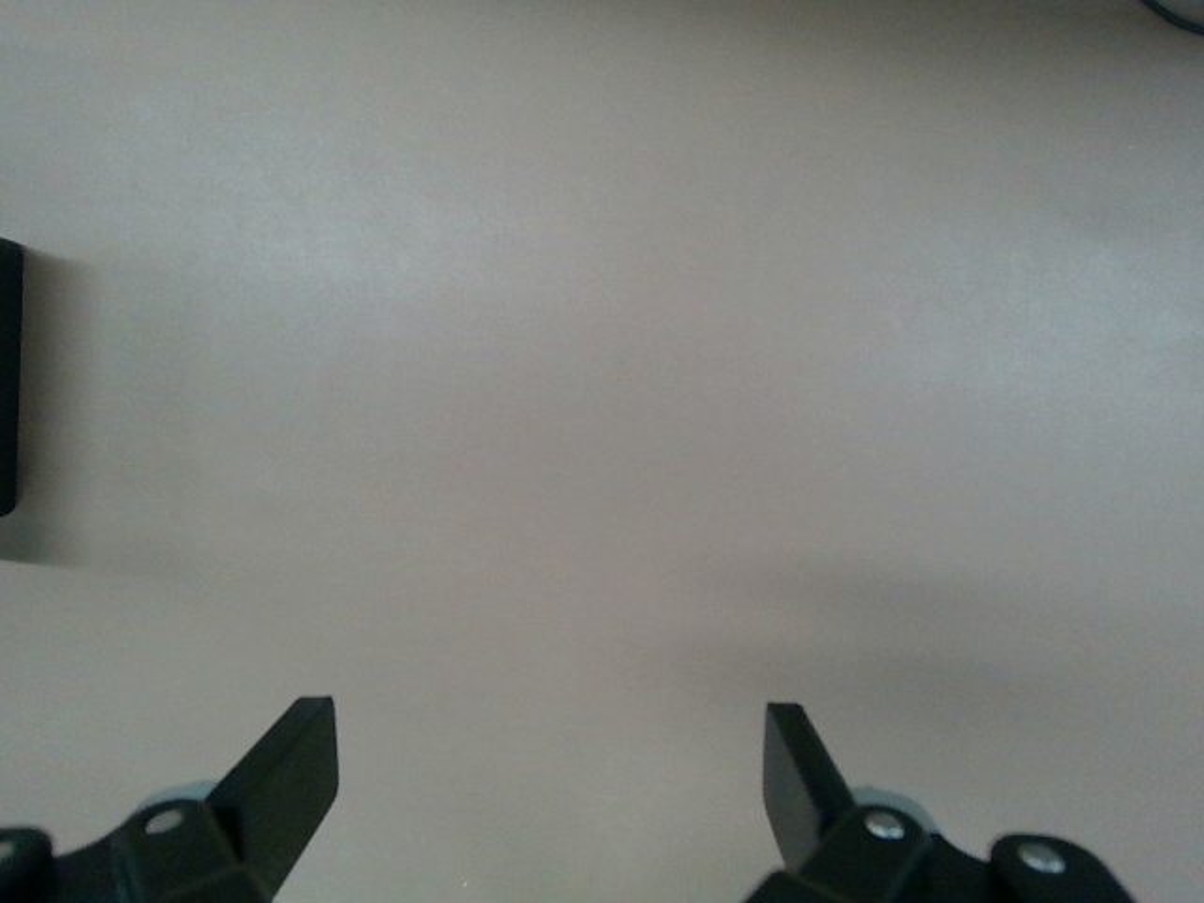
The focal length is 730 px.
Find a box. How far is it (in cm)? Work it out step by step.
Position in the image: (10, 377)
Edge pixels: (12, 241), (12, 510)
Size in the image = 510 - 241 = 269 px
True size: about 21.4 cm
Depth = focal length * true size / size in the image = 730 * 21.4 / 269 = 58.1 cm
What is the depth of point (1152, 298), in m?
0.567
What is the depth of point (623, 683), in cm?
60.9
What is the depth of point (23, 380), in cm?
58.5
